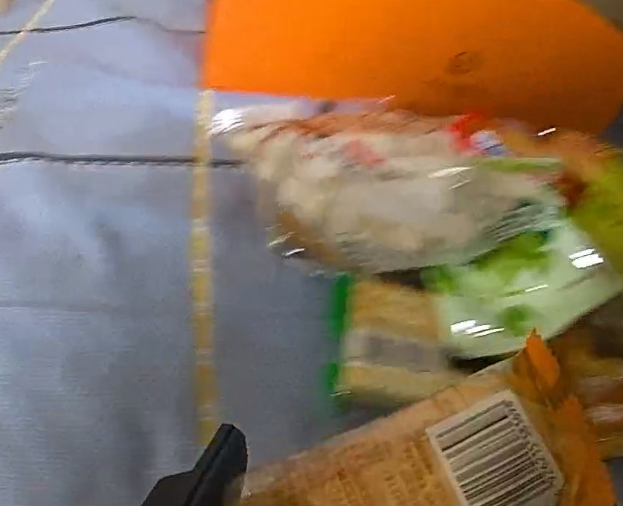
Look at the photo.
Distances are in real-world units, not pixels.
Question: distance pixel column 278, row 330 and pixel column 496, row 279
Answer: 0.085 metres

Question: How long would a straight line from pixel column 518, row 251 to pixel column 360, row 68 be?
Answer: 0.156 metres

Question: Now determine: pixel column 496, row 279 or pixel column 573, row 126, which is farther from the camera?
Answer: pixel column 573, row 126

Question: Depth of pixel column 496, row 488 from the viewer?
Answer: 0.080 metres

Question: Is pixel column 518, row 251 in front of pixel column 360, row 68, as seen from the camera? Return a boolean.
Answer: true

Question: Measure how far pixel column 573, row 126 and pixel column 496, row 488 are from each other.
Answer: 0.335 metres

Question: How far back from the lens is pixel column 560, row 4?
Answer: 0.231 metres

